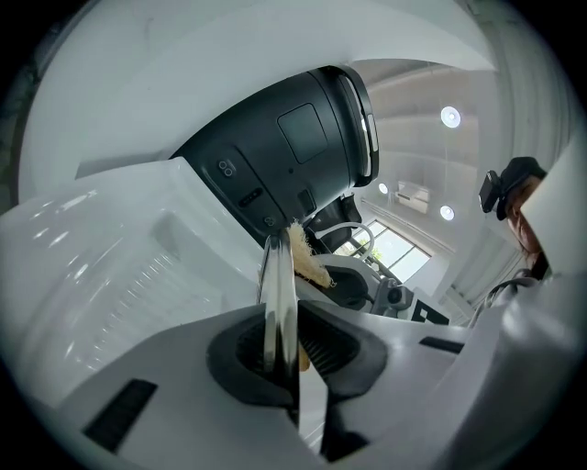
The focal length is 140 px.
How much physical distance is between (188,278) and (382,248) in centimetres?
635.4

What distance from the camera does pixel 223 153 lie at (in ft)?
1.065

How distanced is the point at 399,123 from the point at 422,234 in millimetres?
3901

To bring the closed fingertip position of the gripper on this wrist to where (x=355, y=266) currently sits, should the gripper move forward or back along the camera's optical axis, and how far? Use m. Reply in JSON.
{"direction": "forward", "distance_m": 0.055}

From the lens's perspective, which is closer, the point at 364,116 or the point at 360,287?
the point at 360,287

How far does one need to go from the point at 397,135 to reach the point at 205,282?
5.857 m

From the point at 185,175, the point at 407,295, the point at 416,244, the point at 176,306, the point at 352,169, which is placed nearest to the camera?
the point at 407,295

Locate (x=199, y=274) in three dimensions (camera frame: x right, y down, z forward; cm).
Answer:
(-17.1, 7.5, 21.9)

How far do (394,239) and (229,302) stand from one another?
21.134 feet

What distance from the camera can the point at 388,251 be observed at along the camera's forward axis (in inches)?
193.74

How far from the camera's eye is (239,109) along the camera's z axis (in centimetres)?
27.7

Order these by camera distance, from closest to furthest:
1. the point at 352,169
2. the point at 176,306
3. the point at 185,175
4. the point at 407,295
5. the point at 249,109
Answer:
the point at 407,295 → the point at 176,306 → the point at 185,175 → the point at 249,109 → the point at 352,169

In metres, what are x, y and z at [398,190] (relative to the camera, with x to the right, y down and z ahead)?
(4.200, -1.732, 4.628)

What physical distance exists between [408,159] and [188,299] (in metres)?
5.912

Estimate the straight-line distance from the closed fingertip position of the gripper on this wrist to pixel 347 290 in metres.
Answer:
0.081

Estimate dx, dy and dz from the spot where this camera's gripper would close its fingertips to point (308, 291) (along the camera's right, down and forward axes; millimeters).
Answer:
(8, 6, 26)

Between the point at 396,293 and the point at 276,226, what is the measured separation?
0.457 m

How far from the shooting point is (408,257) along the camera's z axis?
13.920ft

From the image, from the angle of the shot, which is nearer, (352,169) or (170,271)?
(170,271)

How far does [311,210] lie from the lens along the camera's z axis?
0.566 meters

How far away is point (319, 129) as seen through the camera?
0.370 meters

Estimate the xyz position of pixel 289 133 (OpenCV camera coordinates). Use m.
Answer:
(-0.012, -0.291, 0.351)

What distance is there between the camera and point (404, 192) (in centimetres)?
417.7

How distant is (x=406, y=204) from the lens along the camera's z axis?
461.2 cm

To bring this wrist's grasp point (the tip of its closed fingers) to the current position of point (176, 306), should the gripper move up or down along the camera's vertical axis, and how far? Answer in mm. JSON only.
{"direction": "down", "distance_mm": 45}

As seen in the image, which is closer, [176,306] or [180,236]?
[176,306]

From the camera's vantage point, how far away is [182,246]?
19.3cm
